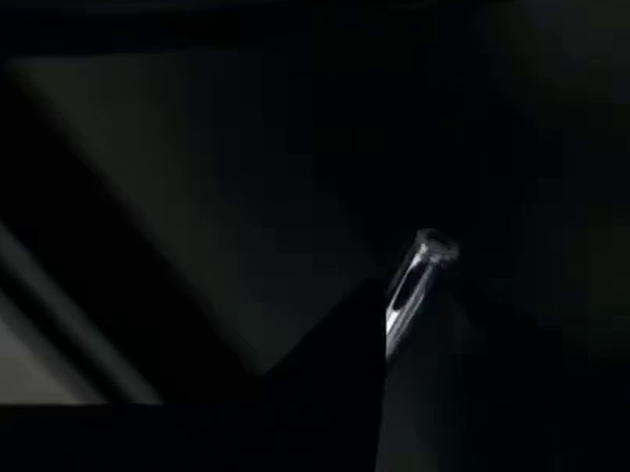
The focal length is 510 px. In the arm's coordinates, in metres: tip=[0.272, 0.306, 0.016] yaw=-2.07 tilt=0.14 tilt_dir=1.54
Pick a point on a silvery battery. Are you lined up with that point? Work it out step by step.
Silvery battery: pixel (413, 286)
Where the gripper would land: (414, 286)
Offset right in the picture: about 0.000 m
Offset up in the picture: about 0.000 m
Picture right, in the arm's axes = (cos(yaw), sin(yaw)) = (cos(-2.07), sin(-2.07)) = (-0.479, -0.878)
Picture up, in the arm's axes = (-sin(yaw), cos(yaw)) = (0.878, -0.479)
Move = offset right * picture right + offset up * picture up = 0.000 * (-0.479, -0.878) + 0.000 * (0.878, -0.479) = (0.000, 0.000) m
Target = tip + move = (0.272, 0.306) + (0.000, 0.000) = (0.272, 0.306) m
Distance to move = sqrt(0.000^2 + 0.000^2) = 0.000 m
Lined up (within 0.02 m)? 0.000 < 0.02, so yes
